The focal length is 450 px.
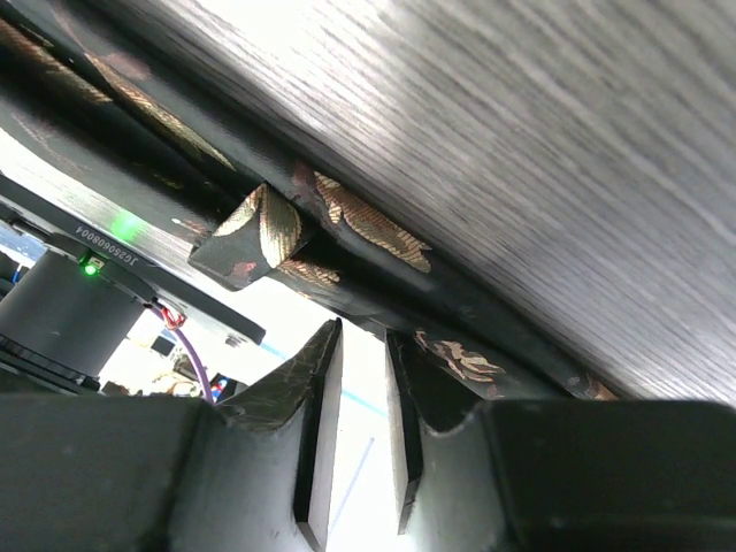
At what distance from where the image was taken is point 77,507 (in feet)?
0.098

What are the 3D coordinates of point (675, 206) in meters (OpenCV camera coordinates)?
(0.041, -0.009, 0.060)

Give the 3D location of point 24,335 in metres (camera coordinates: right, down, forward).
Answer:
(-0.175, 0.030, 0.226)

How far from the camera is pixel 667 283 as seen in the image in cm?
7.5

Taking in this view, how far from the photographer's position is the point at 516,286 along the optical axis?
9.7 cm

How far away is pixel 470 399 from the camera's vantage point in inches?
3.20

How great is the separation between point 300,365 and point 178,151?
55 millimetres

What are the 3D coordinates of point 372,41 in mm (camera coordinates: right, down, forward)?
(0, -31, 59)

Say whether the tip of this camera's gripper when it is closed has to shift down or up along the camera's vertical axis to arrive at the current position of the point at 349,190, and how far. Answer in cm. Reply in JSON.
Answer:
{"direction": "up", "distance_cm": 3.5}

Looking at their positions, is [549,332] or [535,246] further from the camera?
[549,332]

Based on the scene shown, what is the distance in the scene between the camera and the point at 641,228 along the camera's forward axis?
0.067 metres

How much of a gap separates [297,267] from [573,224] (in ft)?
0.208

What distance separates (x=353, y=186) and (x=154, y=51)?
0.143ft

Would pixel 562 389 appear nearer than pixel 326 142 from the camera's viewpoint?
No

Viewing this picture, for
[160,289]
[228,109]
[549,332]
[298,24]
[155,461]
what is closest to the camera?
[155,461]

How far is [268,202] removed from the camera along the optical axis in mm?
94

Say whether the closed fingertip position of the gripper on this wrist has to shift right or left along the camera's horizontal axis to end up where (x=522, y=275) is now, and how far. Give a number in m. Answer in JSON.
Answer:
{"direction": "right", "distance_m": 0.034}

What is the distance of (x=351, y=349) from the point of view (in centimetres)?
20.5

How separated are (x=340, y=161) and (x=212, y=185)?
3.7 centimetres

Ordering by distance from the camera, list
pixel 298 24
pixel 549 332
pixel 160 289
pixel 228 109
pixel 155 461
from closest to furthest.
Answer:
pixel 155 461, pixel 298 24, pixel 228 109, pixel 549 332, pixel 160 289

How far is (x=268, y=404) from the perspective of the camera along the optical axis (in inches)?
3.03

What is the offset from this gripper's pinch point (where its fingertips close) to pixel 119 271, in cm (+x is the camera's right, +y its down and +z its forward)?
(-13.6, -2.0, 9.9)

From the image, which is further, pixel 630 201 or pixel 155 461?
pixel 630 201

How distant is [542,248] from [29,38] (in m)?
0.107

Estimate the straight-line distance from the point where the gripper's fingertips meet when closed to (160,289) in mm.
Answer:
164

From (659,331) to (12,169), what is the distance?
0.896ft

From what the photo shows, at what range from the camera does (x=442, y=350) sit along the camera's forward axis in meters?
0.114
